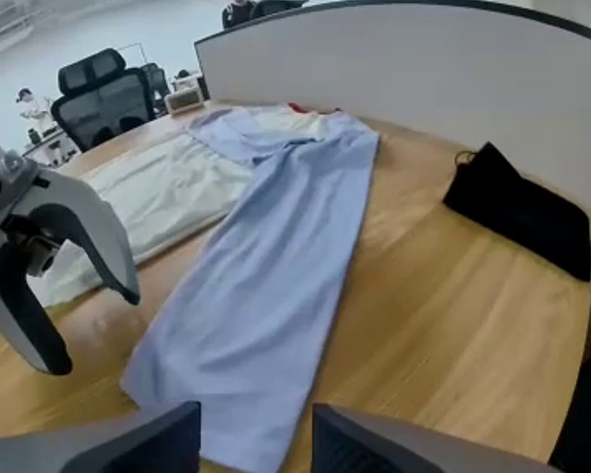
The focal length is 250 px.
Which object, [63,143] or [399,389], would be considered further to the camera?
[63,143]

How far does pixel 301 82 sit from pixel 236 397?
0.728 metres

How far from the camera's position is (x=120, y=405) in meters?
0.123

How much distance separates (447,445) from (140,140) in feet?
2.818

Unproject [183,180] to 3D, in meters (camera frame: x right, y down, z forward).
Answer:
(-0.170, -0.092, 0.368)

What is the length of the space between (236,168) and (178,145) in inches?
9.73

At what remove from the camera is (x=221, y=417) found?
0.119m

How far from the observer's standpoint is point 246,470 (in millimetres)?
96

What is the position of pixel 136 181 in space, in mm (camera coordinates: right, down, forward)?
(-279, -108, 401)

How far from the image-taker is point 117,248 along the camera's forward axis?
13.6cm

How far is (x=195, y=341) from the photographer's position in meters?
0.161

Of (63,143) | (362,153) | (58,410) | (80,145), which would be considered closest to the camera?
(58,410)

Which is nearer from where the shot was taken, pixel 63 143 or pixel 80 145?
pixel 80 145

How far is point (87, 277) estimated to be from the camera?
0.208m

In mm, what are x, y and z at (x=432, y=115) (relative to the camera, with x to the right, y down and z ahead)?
(261, -235, 451)

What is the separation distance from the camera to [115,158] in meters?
0.558

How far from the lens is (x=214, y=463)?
0.100m

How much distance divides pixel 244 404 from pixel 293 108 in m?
0.663

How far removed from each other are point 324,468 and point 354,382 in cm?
7.4

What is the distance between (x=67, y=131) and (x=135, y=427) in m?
1.524

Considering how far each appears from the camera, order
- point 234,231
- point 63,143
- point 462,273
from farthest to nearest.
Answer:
point 63,143 → point 234,231 → point 462,273

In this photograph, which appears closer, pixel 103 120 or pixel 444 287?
pixel 444 287

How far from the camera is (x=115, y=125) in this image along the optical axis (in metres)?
1.104
